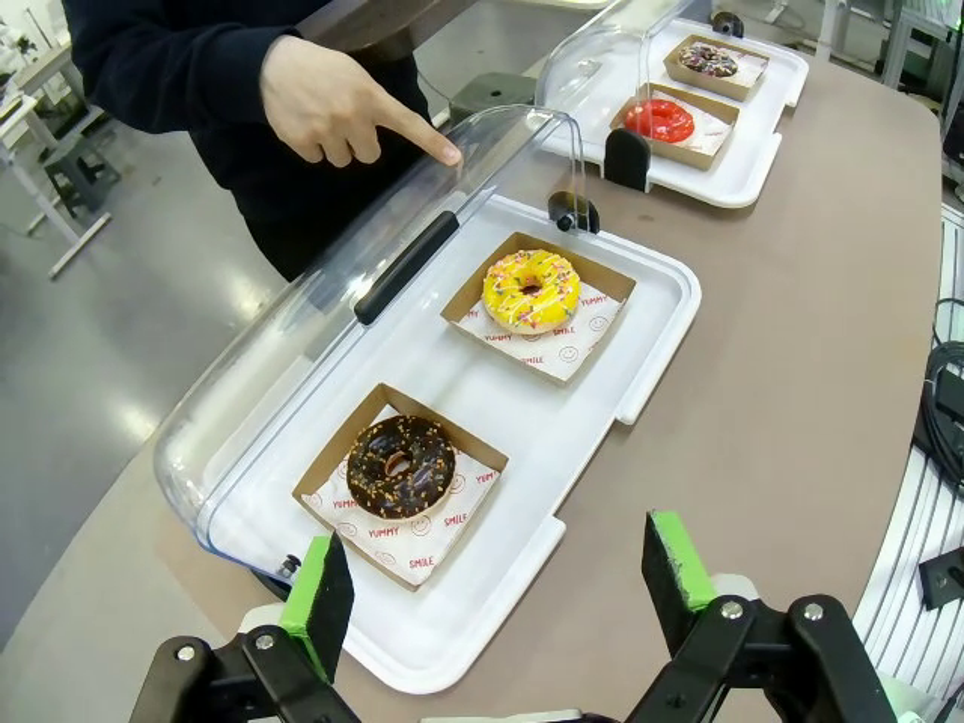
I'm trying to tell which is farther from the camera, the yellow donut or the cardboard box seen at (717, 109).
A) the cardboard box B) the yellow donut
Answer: A
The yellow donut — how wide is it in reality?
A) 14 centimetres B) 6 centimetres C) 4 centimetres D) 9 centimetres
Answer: D
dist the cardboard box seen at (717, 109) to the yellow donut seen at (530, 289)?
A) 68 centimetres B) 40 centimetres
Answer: B
